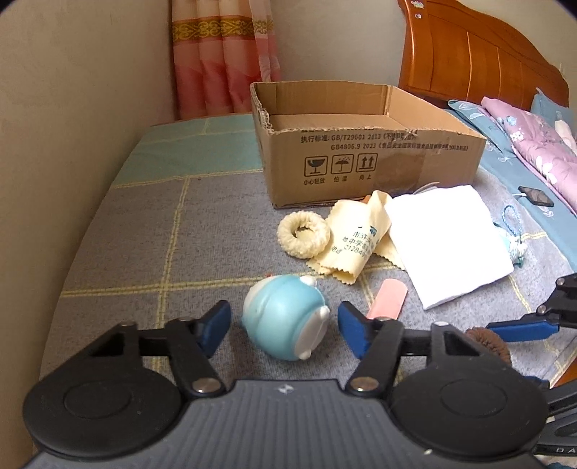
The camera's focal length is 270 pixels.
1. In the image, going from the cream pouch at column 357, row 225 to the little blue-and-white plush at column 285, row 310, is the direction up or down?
Down.
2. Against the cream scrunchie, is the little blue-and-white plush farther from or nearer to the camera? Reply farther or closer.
Closer.
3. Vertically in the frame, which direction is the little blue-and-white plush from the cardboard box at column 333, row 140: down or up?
Down.
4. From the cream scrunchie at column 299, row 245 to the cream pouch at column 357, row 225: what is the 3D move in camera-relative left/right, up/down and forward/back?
Right 0.043 m, then up 0.014 m, then back 0.005 m.
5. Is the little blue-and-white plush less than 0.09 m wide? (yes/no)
Yes.
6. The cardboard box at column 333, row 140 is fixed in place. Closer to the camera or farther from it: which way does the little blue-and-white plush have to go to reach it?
Farther.
